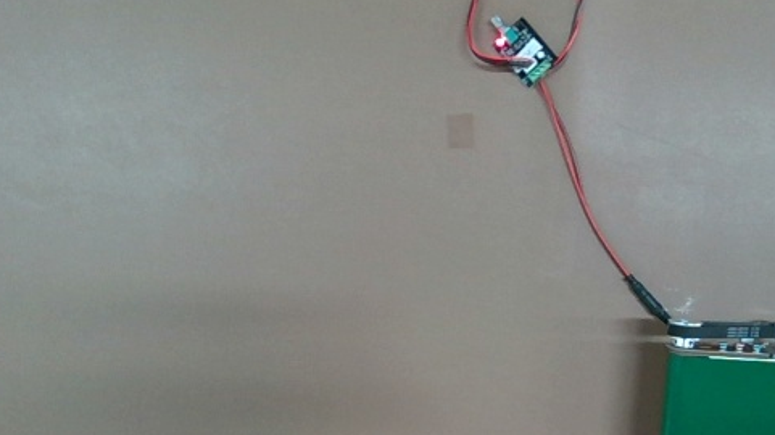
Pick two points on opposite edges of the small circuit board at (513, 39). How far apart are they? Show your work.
Physical size ≈ 6.4 cm
Edges: (496, 18), (544, 75)
Size in the image = √((544 - 496)² + (75 - 18)²) = 75 px
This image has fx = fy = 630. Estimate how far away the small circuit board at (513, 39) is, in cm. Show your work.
Distance = focal length × physical size / size in the image = 630 × 6.4 / 75 = 53.8 cm
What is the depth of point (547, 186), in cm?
56.2
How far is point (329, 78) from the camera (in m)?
0.549
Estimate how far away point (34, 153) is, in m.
0.559
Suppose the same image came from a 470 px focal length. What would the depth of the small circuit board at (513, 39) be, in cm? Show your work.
Distance = focal length × physical size / size in the image = 470 × 6.4 / 75 = 40.1 cm
